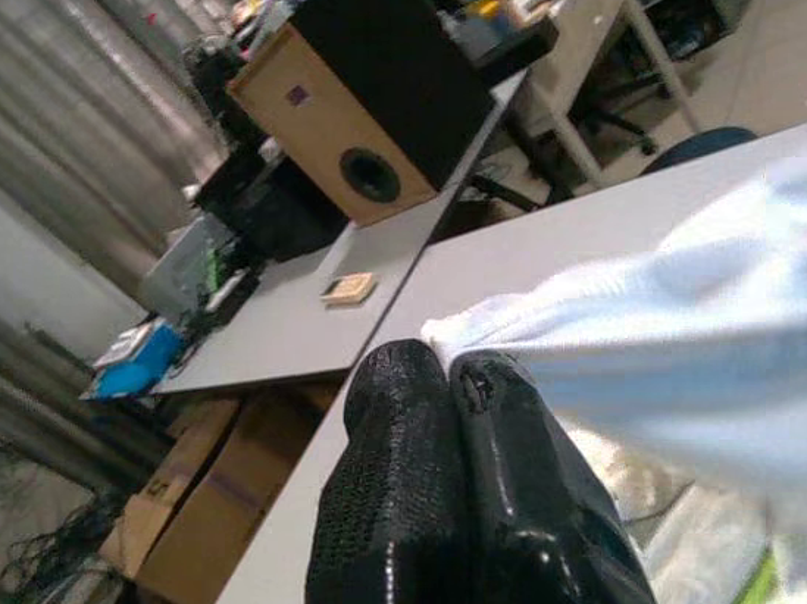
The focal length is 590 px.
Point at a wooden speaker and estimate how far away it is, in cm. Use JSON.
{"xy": [365, 93], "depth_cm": 85.4}
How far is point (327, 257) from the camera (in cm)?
106.9
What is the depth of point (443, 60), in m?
0.936
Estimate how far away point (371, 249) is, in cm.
95.0
